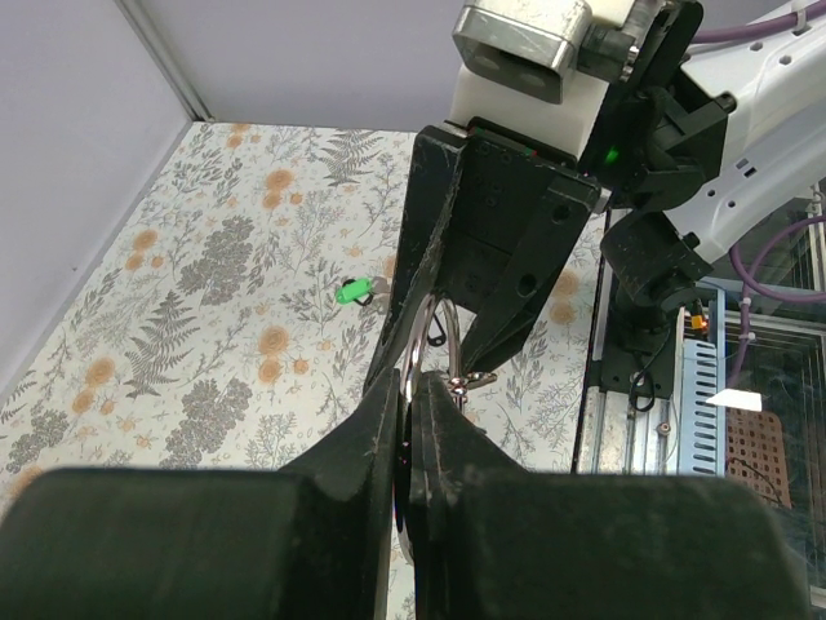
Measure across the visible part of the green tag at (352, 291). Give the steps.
True span ≈ 4.9 cm
Edges: (336, 300), (371, 282)
Span in the image = √((371 - 336)² + (300 - 282)²) = 39 px
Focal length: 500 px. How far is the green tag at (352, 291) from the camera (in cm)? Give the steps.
Depth = focal length · true span / span in the image = 500 · 4.9 / 39 = 62.8 cm
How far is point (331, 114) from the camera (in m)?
0.844
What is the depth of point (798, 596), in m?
0.030
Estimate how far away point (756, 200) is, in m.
0.388
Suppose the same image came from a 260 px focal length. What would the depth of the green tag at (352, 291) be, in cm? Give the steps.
Depth = focal length · true span / span in the image = 260 · 4.9 / 39 = 32.7 cm
